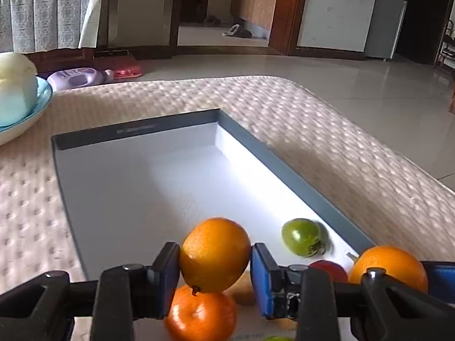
Does the green fruit located at [301, 234] measure less than 20 millimeters in width? Write 1 for yes and 0 for no.
0
To get to the green fruit located at [301, 234], which way along the depth axis does the orange fruit located at [215, 253] move, closer to the camera or farther from it?
farther
Keeping the orange fruit located at [215, 253] where it is, which way must the green fruit located at [301, 234] be moved to reach it, right or left?
left
Is the orange fruit located at [215, 253] less than 60 millimeters wide? Write 1 for yes and 0 for no.
1
